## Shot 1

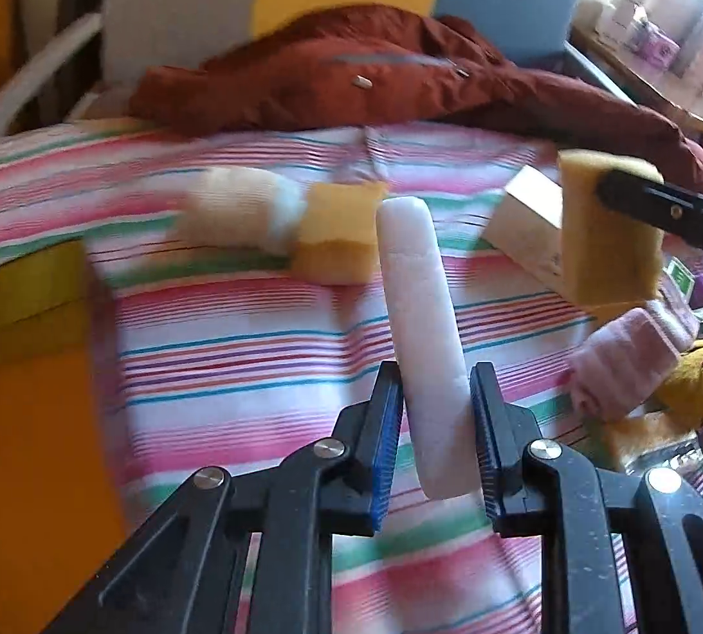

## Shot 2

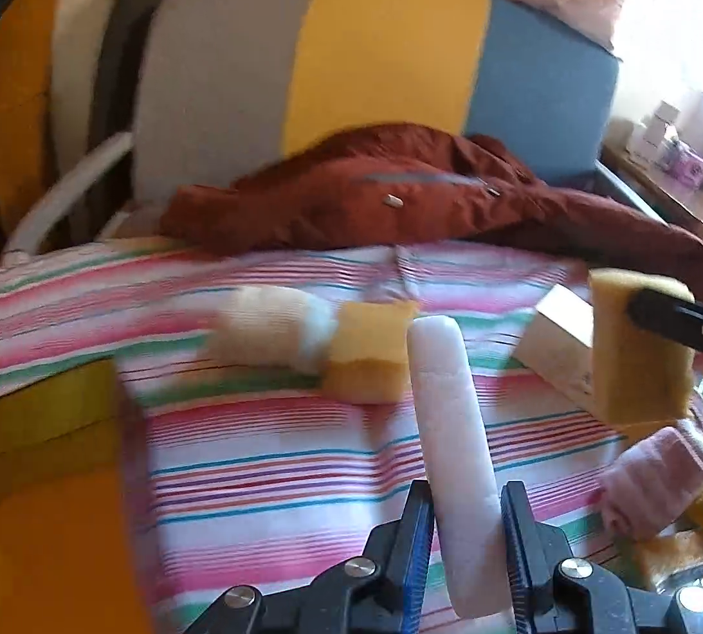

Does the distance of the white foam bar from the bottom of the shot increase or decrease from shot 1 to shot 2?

decrease

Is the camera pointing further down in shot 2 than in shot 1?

no

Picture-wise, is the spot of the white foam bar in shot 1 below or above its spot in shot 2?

above

